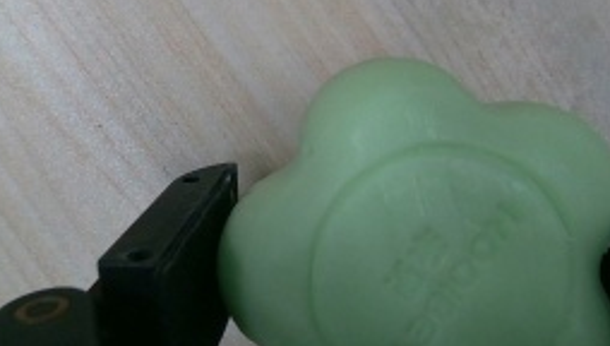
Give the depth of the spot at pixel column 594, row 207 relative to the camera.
Approx. 0.065 metres

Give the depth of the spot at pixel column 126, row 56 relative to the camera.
Approx. 0.109 metres

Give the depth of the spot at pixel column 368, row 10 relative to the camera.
Approx. 0.106 metres

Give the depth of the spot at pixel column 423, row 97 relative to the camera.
Approx. 0.065 metres

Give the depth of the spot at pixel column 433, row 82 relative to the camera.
Approx. 0.066 metres

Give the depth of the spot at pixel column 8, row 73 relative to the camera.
Approx. 0.110 metres

